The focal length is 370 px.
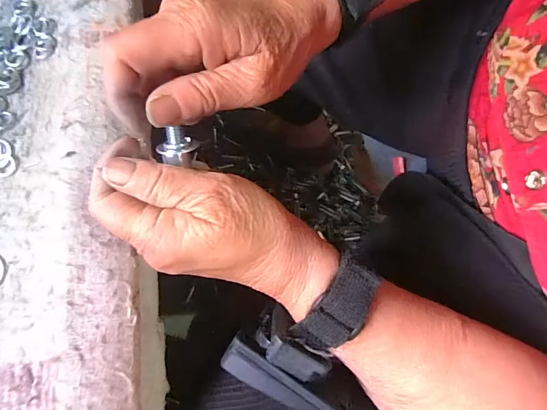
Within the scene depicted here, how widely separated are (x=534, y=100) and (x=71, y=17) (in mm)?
312

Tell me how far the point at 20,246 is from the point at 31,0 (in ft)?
0.596

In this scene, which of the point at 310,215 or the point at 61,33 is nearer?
the point at 61,33

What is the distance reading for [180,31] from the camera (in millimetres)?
155

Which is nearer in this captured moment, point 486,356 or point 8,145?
point 486,356

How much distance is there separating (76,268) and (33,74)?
0.142 m

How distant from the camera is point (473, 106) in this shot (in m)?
0.294

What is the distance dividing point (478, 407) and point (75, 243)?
23.4 centimetres

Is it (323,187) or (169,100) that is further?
(323,187)

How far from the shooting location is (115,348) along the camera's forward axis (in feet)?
0.699

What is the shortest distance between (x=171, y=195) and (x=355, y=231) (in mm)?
558

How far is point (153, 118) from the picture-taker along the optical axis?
16.5 centimetres

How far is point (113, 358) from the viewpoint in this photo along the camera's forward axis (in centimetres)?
21.2

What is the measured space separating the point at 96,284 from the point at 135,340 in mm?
39

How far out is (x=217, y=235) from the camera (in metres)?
0.174

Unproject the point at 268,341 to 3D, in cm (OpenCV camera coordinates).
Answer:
(-0.3, 7.3, 21.0)

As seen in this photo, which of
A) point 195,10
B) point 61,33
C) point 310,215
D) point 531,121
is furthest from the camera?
point 310,215

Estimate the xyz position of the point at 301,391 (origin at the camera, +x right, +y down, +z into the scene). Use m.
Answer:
(0.015, 0.099, 0.209)

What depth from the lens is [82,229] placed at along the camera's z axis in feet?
0.724

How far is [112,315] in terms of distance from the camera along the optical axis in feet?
0.711

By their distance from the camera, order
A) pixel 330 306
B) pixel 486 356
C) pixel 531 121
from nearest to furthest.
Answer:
pixel 330 306
pixel 486 356
pixel 531 121

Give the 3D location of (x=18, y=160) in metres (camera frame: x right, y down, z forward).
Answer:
(-0.164, -0.029, 0.237)

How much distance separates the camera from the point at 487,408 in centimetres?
19.9
